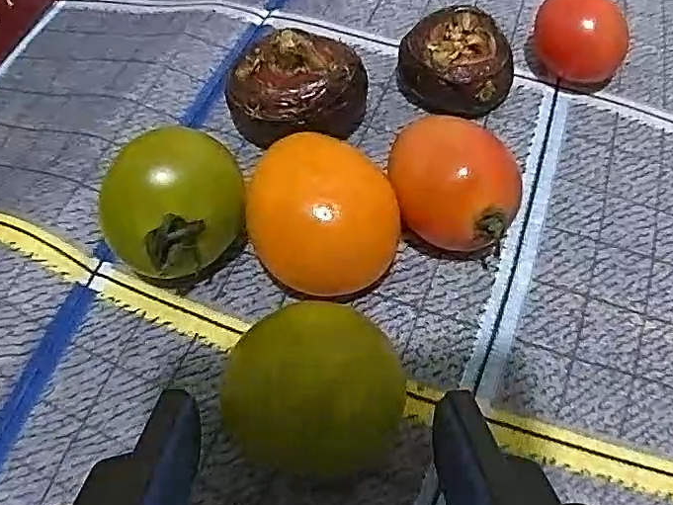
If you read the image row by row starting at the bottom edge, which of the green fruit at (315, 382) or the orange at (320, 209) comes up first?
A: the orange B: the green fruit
B
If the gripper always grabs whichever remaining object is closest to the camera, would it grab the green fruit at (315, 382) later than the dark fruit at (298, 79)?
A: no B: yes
A
